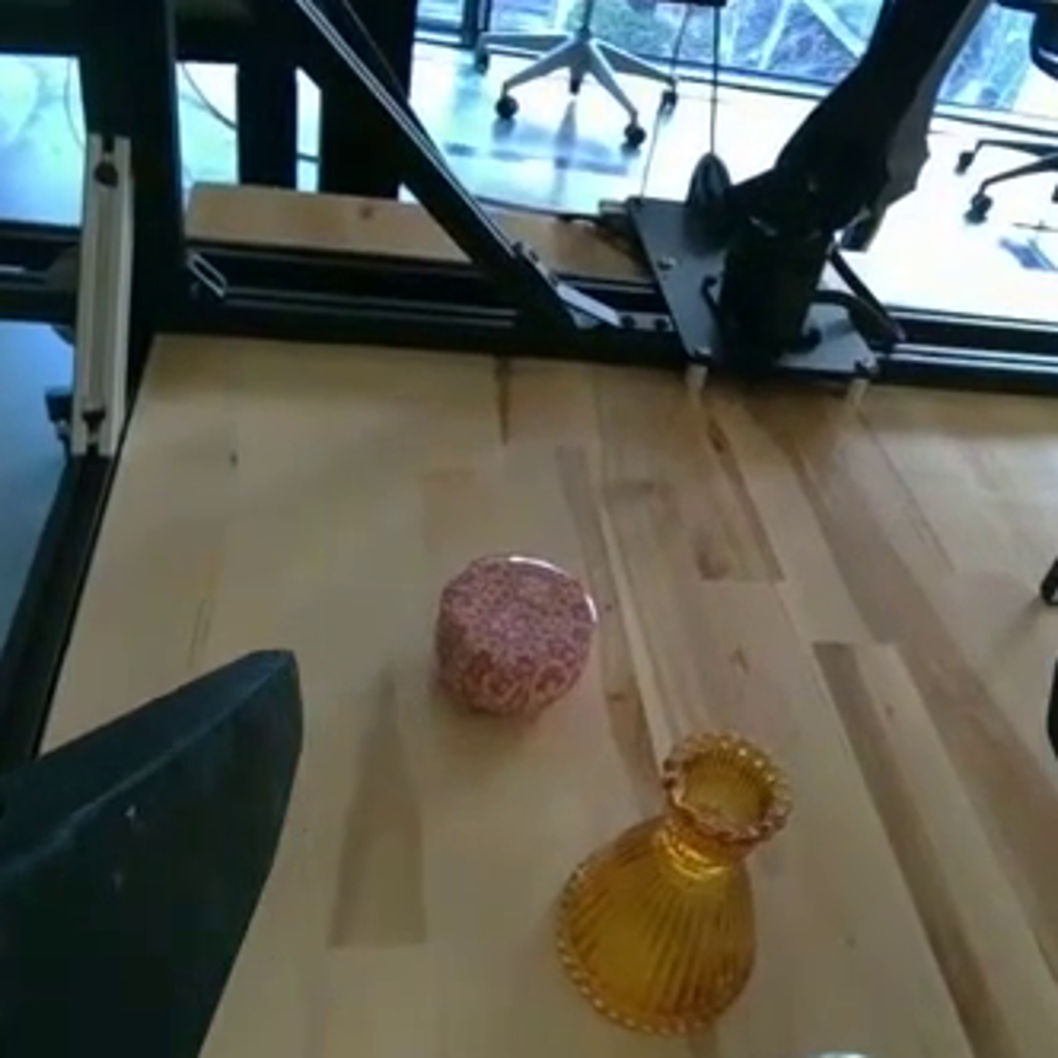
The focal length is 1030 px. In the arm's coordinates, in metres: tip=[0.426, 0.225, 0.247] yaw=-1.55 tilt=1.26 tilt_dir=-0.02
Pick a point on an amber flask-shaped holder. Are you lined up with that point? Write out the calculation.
Amber flask-shaped holder: pixel (654, 903)
Where the gripper would land if lowered vertically: below the image
Offset right in the image: about 0.034 m
Offset up in the image: about 0.102 m
Image right, in the arm's axes = (cos(yaw), sin(yaw)) = (cos(-1.55), sin(-1.55)) = (0.021, -1.000)
Image up, in the arm's axes = (-sin(yaw), cos(yaw)) = (1.000, 0.021)
Move = offset right * image right + offset up * image up = 0.034 * (0.021, -1.000) + 0.102 * (1.000, 0.021) = (0.103, -0.032) m
Goal = tip + move = (0.426, 0.225) + (0.103, -0.032) = (0.529, 0.193) m
Length of the move = sqrt(0.103^2 + (-0.032)^2) = 0.108 m
Lined up (within 0.02 m)? 0.108 >= 0.02, so no
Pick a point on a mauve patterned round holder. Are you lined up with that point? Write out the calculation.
Mauve patterned round holder: pixel (511, 603)
Where the gripper would land if lowered vertically: below the image
Offset right in the image: about -0.019 m
Offset up in the image: about 0.225 m
Image right, in the arm's axes = (cos(yaw), sin(yaw)) = (cos(-1.55), sin(-1.55)) = (0.021, -1.000)
Image up, in the arm's axes = (-sin(yaw), cos(yaw)) = (1.000, 0.021)
Move = offset right * image right + offset up * image up = -0.019 * (0.021, -1.000) + 0.225 * (1.000, 0.021) = (0.225, 0.024) m
Goal = tip + move = (0.426, 0.225) + (0.225, 0.024) = (0.651, 0.249) m
Length of the move = sqrt(0.225^2 + 0.024^2) = 0.226 m
Lined up (within 0.02 m)? 0.226 >= 0.02, so no
